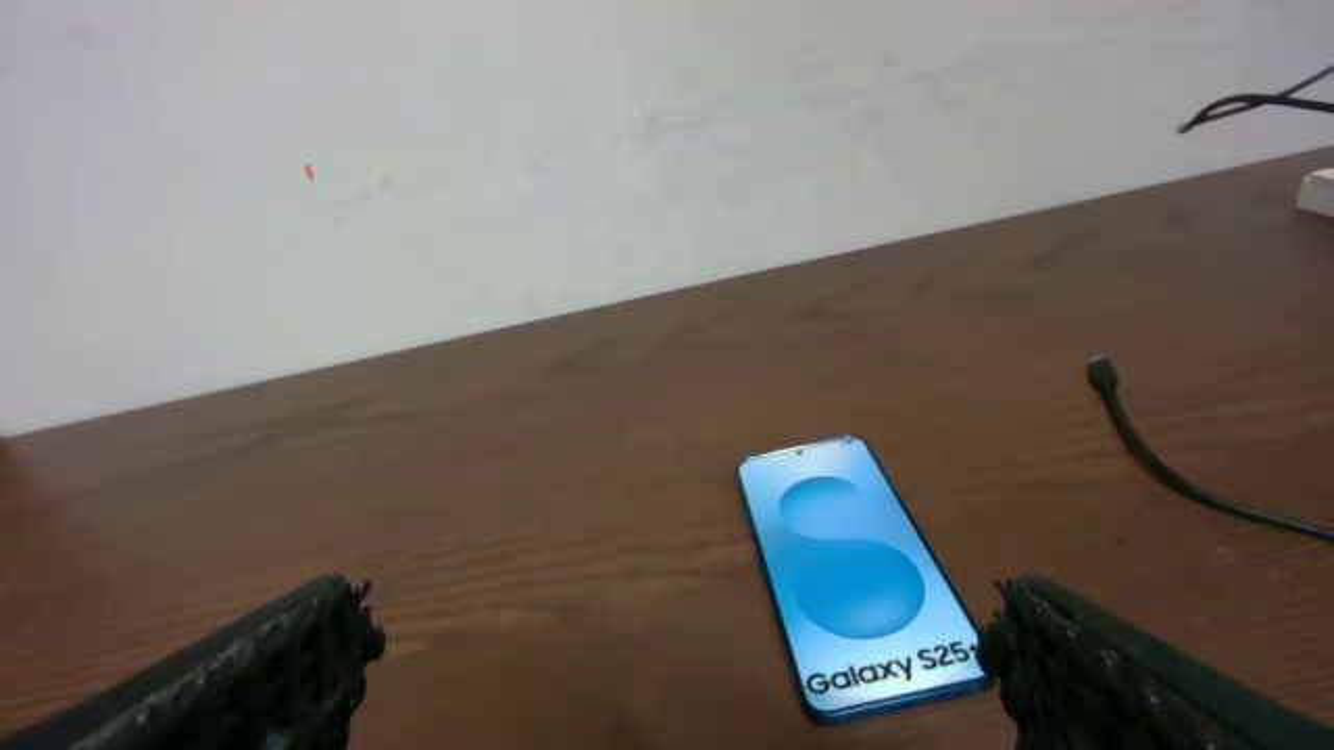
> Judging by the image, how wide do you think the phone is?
Approx. 7.3 centimeters.
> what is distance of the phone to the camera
Approx. 27.6 centimeters.
